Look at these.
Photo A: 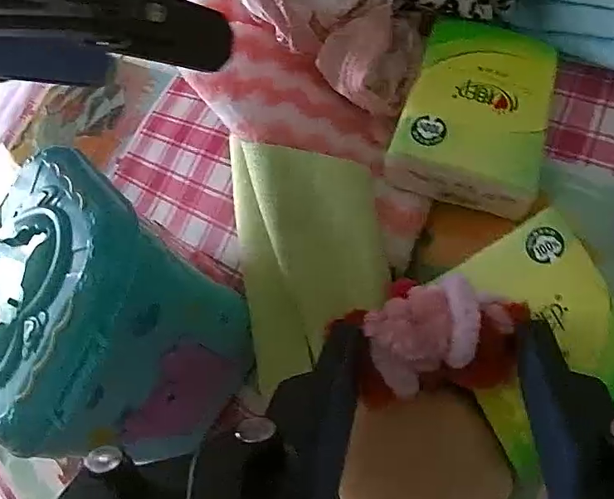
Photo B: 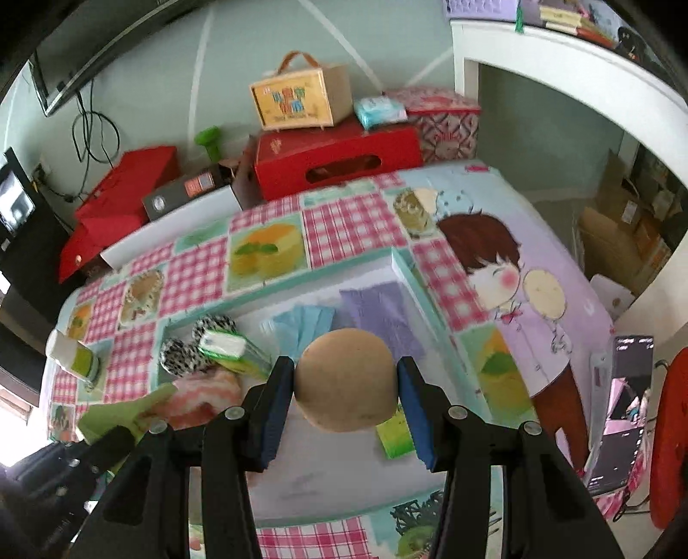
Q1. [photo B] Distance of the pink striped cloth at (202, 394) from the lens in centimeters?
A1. 19.5 centimeters

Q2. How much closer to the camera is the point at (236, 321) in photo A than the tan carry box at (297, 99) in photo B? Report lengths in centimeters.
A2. 27.4 centimeters

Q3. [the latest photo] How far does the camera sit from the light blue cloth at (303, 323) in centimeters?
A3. 24.2 centimeters

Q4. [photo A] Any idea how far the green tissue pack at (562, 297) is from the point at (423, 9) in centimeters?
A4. 11.0 centimeters

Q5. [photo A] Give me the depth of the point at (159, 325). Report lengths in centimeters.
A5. 13.4 centimeters

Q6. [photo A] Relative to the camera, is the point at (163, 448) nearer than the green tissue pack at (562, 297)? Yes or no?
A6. no

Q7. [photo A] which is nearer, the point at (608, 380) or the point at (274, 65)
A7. the point at (608, 380)

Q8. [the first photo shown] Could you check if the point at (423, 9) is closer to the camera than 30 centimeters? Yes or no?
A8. yes

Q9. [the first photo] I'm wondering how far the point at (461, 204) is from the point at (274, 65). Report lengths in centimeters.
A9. 8.2 centimeters

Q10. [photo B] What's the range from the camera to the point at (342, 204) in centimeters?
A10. 37.3 centimeters

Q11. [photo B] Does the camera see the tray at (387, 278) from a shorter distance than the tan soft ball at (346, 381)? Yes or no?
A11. no

